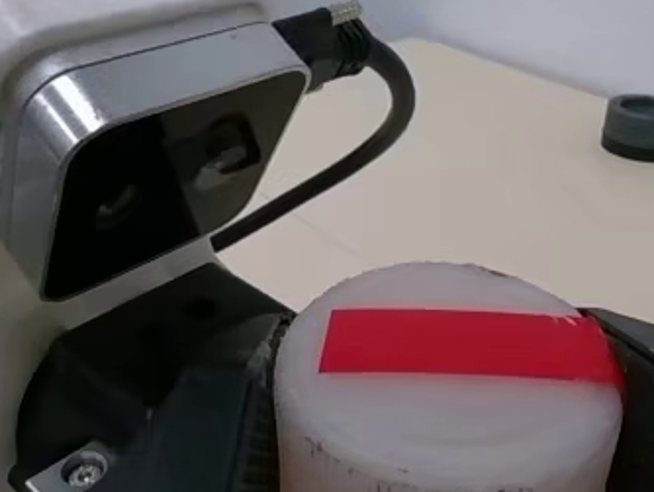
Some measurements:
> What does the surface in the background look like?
It is a plain, smooth, cream-coloured surface.
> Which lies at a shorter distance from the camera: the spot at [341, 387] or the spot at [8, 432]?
The spot at [341, 387].
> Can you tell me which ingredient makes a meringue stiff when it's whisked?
Egg whites
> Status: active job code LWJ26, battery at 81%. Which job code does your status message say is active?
The active job code is LWJ26.
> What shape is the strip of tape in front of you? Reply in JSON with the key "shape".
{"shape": "rectangular"}
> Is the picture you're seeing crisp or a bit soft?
The picture is a bit soft, with little fine detail.
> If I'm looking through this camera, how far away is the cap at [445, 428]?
3.0 in.
